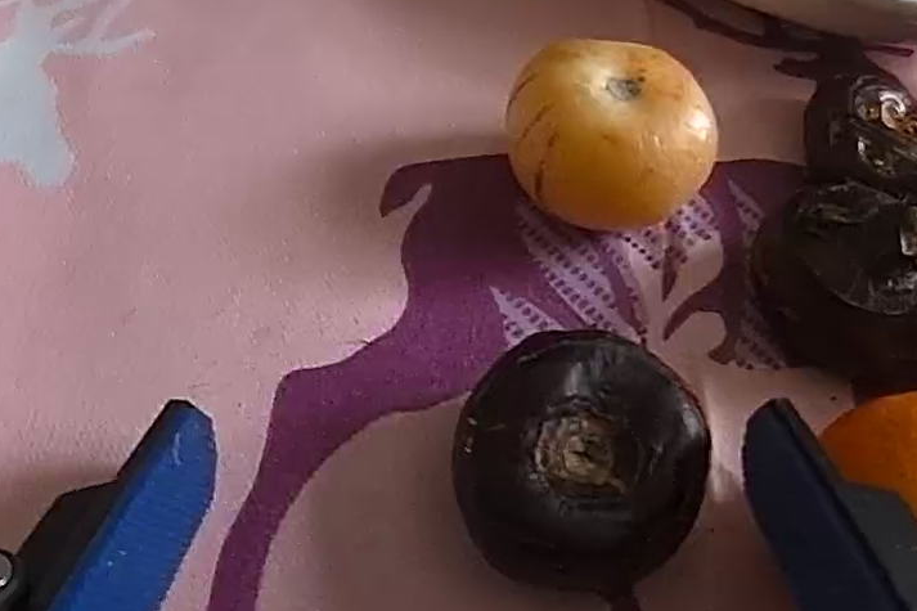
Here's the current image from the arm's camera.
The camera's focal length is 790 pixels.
Question: If the camera rolled a half turn around its lens axis, which side of the image would the yellow fruit seen at (608, 130) be on, right or left?
Answer: left

Question: If you convert top-origin pixel y to y-up coordinates using y' = height - y, which has the larger y', the dark round fruit seen at (581, 476) or the yellow fruit seen at (608, 130)?
Answer: the yellow fruit

Question: Sweeping your gaze down the frame from its upper edge, which would you notice first, the yellow fruit seen at (608, 130) or the dark round fruit seen at (581, 476)?
Answer: the yellow fruit

